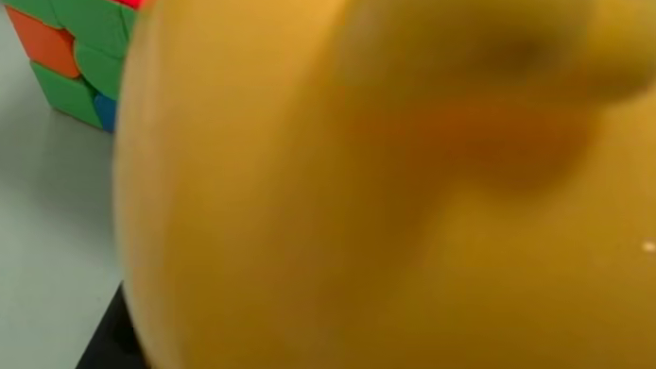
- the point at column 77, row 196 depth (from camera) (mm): 154
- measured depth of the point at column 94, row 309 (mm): 141
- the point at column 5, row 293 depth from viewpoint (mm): 140
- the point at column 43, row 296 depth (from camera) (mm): 140
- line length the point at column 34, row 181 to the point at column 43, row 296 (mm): 32
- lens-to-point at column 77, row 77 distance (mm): 146
